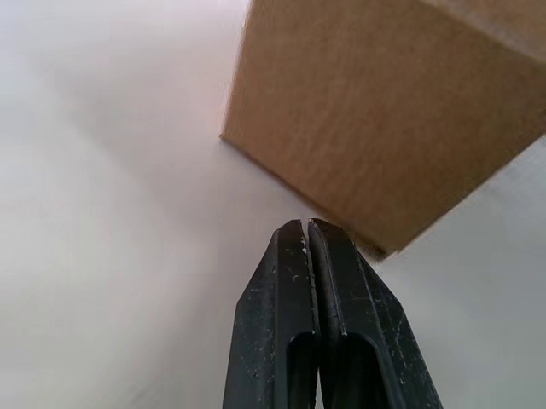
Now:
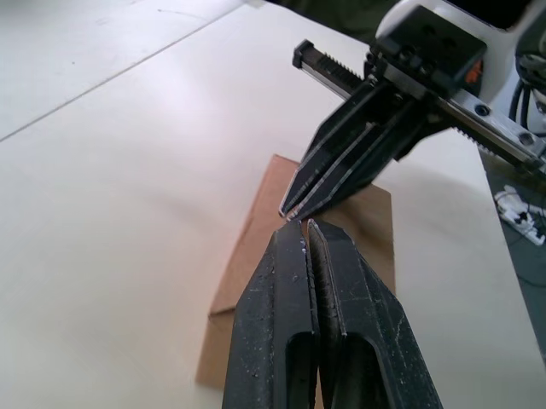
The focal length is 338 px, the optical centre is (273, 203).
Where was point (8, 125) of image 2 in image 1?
out of view
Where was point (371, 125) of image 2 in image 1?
moved
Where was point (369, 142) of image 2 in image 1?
moved
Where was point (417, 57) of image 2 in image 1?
out of view
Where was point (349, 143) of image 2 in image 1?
moved
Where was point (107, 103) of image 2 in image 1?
out of view
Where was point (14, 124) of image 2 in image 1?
out of view
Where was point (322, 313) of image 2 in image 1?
on the gripper
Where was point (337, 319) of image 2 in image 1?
on the gripper
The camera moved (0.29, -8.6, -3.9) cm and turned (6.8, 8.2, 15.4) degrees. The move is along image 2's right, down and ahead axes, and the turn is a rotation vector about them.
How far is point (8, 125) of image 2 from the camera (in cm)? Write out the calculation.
In image 1: out of view, so can't triangulate
Depth by eye ~ 23.1 cm
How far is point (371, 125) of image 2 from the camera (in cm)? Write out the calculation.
In image 1: it moved, so can't triangulate
Depth by eye ~ 14.0 cm
